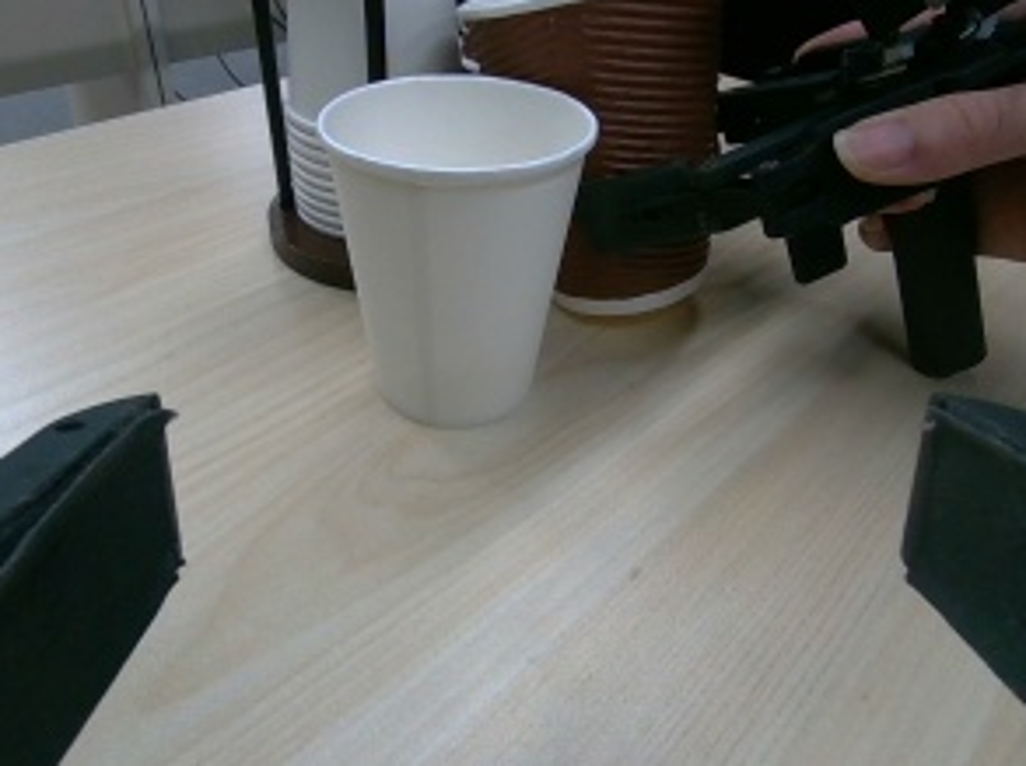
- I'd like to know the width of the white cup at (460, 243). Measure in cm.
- 6.4 centimetres.
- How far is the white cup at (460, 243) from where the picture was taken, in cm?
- 20.4 centimetres.
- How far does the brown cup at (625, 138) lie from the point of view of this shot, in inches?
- 9.8 inches.
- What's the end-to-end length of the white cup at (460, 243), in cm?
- 10.6 centimetres.
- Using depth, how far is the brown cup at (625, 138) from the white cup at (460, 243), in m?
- 0.081 metres.
